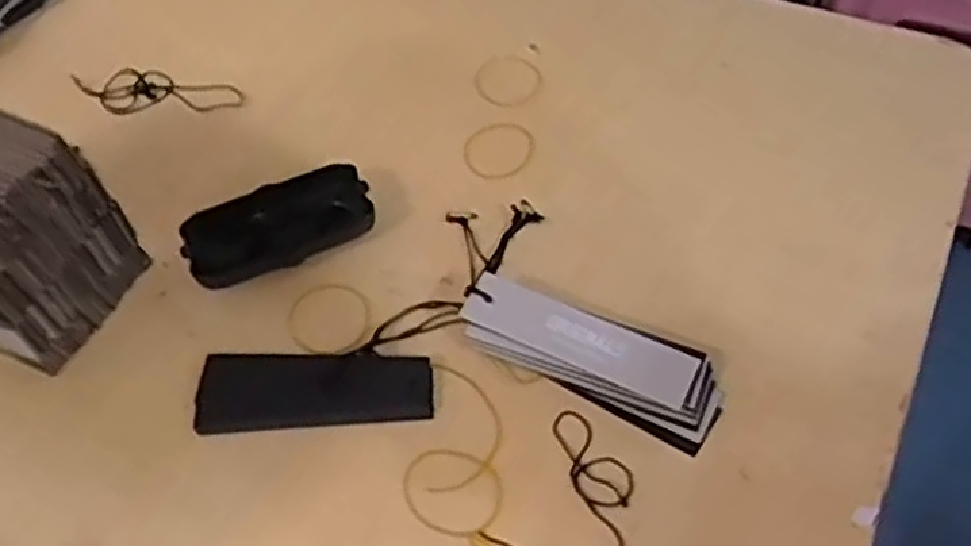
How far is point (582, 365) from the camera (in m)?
0.460
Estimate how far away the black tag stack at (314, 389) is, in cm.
48.3
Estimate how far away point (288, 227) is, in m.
0.526
